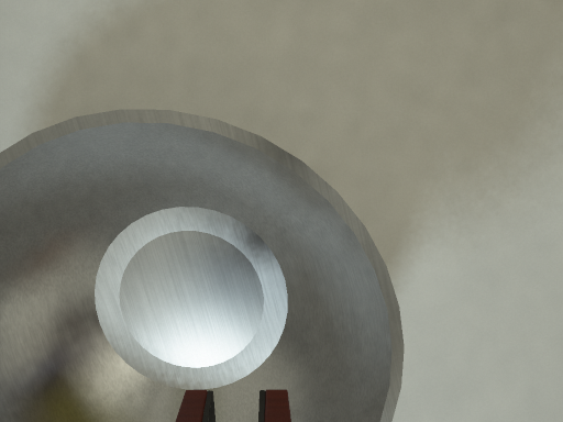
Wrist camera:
(1) How much farther off is point <476, 339> than point <497, 6> (cm)? Number only.
Solution: 2.0
(2) Which one is more distant from the lens: point <146, 112> or point <340, 315>?
Solution: point <340, 315>
(3) How far from the camera would you say the bowl seen at <185, 278> is (cm)? Number only.
Solution: 14.5
(4) If I'm looking through this camera, how far away is point <52, 50> (cm)? Number only.
Solution: 13.6
(5) how far the bowl seen at <185, 278> from point <52, 50>
I need it in cm. Number only.
Solution: 8.5
(6) I want to know how far point <172, 33> is from the camera. I need it in cm. Number only.
Solution: 13.4
(7) For this image, determine the depth of point <194, 48>. I need it in cm. Number only.
Solution: 13.5
